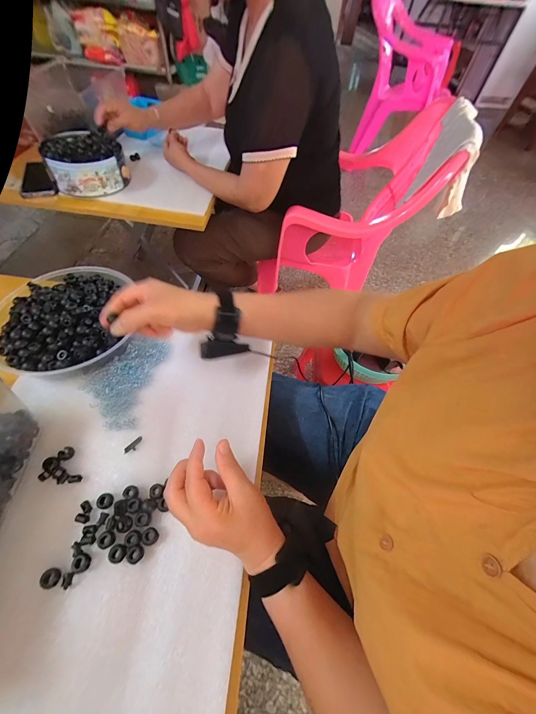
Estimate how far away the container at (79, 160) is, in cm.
70.6
